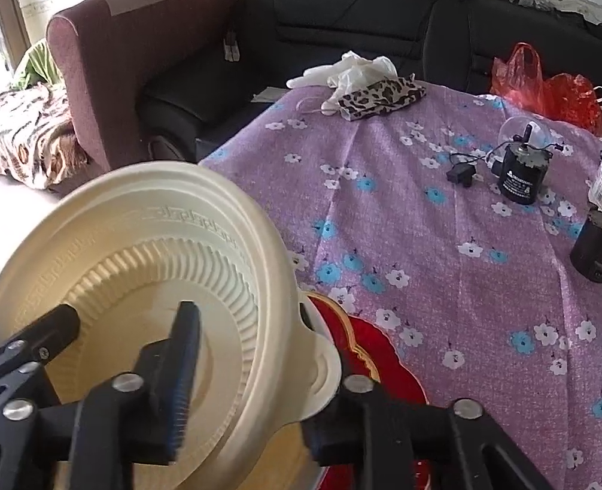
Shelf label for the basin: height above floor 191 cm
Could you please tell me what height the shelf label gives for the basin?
The label gives a height of 191 cm.

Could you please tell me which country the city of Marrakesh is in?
Marrakesh is in Morocco.

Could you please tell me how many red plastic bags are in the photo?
There is one red plastic bag.

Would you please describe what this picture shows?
A black gripper is by a cream-coloured plastic basin in front of a table with a purple flowered cloth, with a dark sofa behind it.

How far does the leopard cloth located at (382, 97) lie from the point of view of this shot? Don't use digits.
five hundred thirty-three millimetres

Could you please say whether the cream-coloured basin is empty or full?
The basin looks empty.

